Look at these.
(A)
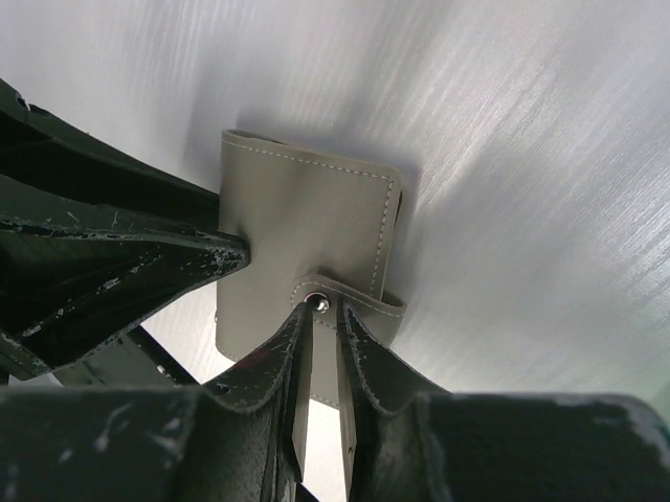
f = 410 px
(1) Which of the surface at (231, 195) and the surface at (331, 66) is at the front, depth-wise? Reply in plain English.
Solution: In the comparison between the surface at (231, 195) and the surface at (331, 66), the closer to the camera is the surface at (331, 66).
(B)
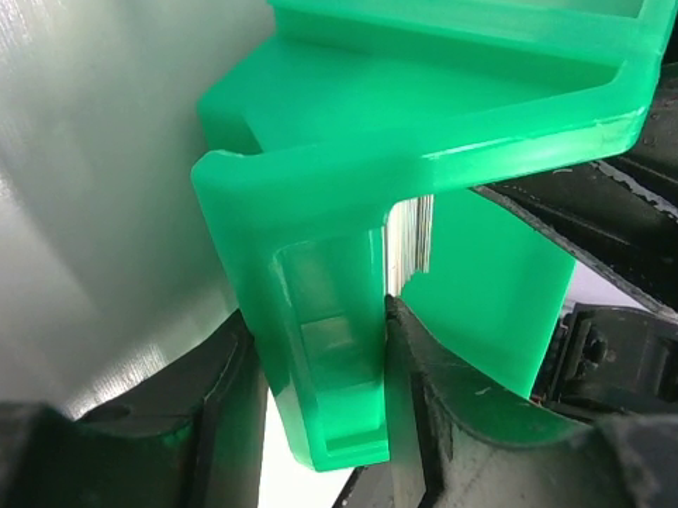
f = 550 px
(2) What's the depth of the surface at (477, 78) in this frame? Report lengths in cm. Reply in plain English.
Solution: The camera sees the surface at (477, 78) at a depth of 10 cm.
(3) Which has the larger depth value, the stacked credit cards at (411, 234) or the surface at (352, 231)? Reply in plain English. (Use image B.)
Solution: Comparing the stacked credit cards at (411, 234) with the surface at (352, 231), the object at greater depth is the stacked credit cards at (411, 234).
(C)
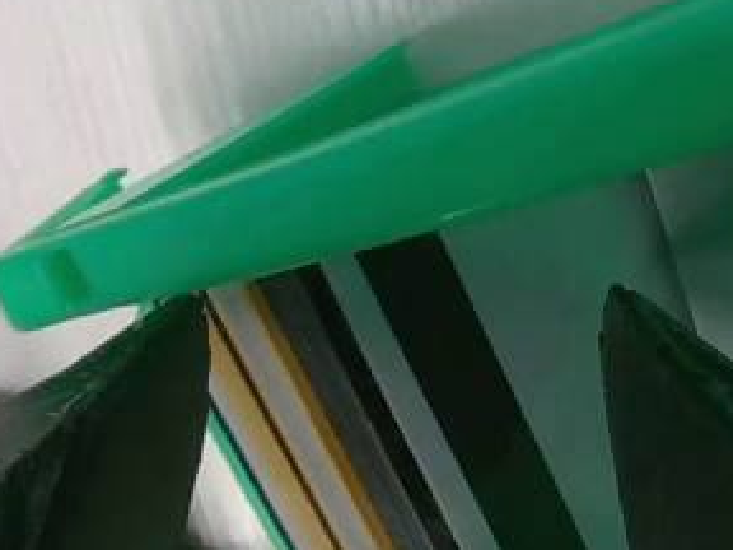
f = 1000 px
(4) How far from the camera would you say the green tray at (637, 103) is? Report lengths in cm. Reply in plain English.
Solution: The range from the camera to the green tray at (637, 103) is 7 cm.
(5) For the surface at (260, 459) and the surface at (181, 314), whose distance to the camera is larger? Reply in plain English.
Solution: Between the surface at (260, 459) and the surface at (181, 314), the greater distance from the camera belongs to the surface at (260, 459).
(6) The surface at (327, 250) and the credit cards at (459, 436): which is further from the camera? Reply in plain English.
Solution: Of the surface at (327, 250) and the credit cards at (459, 436), the one farther from the camera is the credit cards at (459, 436).
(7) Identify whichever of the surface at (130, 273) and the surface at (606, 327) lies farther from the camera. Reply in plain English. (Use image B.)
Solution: Of the surface at (130, 273) and the surface at (606, 327), the camera is farther from the surface at (606, 327).
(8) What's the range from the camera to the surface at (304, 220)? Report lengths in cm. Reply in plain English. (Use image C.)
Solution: Seen from the camera, the surface at (304, 220) lies at a depth of 10 cm.
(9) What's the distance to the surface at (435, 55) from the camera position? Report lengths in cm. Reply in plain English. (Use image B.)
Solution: From the look of it, the surface at (435, 55) is 10 cm from the camera.
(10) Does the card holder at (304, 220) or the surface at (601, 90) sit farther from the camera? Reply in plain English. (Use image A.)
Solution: Of the card holder at (304, 220) and the surface at (601, 90), the more remote from the camera is the card holder at (304, 220).
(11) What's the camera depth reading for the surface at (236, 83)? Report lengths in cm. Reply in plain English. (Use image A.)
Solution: The surface at (236, 83) is at a depth of 17 cm.
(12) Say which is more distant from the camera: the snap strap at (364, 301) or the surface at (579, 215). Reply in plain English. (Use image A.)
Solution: Of the two, the snap strap at (364, 301) and the surface at (579, 215), the farther is the snap strap at (364, 301).
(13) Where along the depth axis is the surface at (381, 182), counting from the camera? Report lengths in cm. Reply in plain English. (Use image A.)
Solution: The surface at (381, 182) has a depth from the camera of 14 cm.
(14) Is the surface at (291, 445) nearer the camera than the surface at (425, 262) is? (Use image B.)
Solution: yes
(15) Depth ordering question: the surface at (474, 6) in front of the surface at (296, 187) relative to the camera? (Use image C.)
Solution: no
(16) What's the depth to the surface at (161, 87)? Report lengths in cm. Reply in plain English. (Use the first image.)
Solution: The camera's distance to the surface at (161, 87) comes out to 19 cm.
